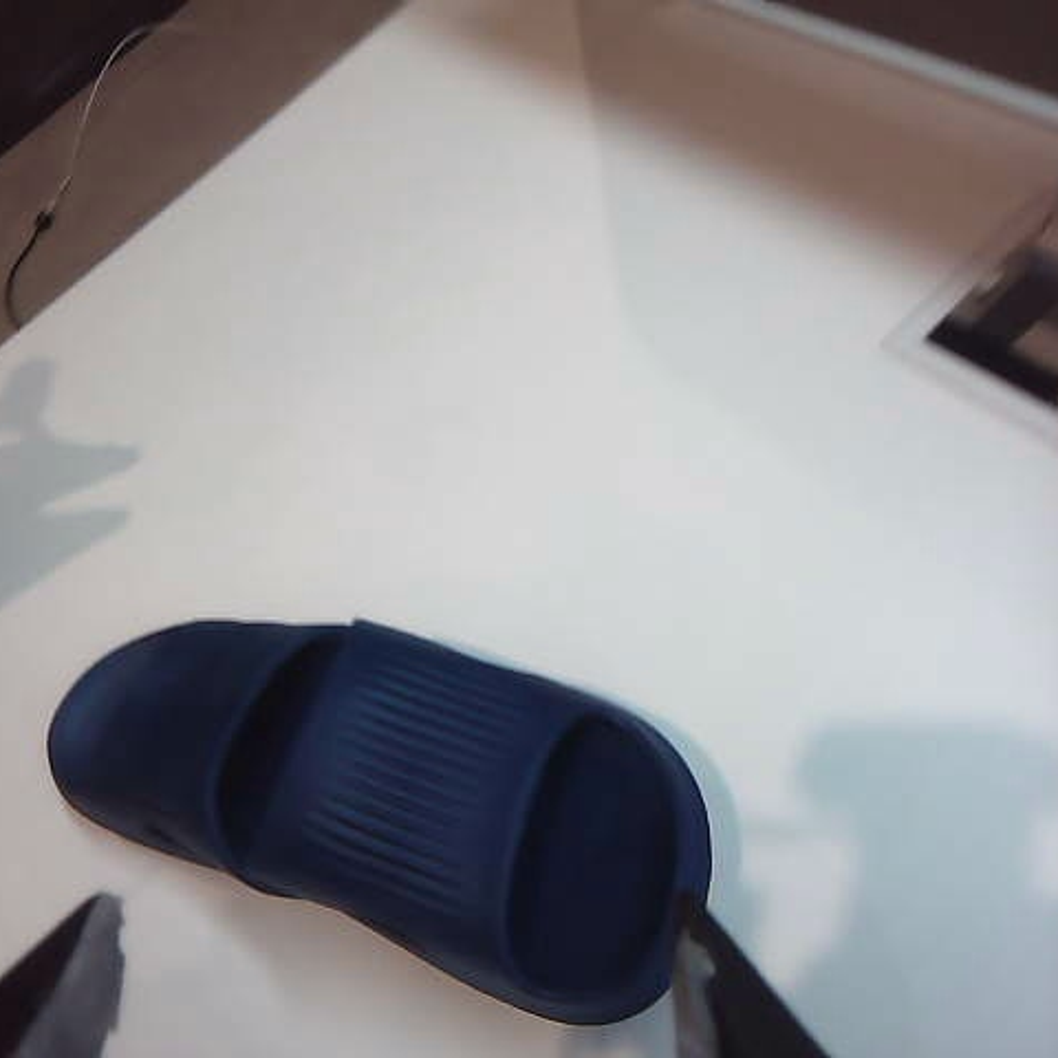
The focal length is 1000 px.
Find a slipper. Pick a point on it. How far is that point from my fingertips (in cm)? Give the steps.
Where the fingertips would meet: at (397, 916), depth: about 9.6 cm
Slipper: at (406, 783), depth: about 34.5 cm
Ahead = object depth - fingertip depth = 34.5 - 9.6 = 24.9 cm
Right of the fingertips: about -2.0 cm
Down from the fingertips: about 5.2 cm
Straight-line distance = sqrt(ahead^2 + right^2 + down^2) = sqrt(24.9^2 + (-2.0)^2 + 5.2^2) = 25.5 cm
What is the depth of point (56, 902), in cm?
48.9
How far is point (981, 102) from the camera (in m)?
0.54
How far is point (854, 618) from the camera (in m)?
0.42
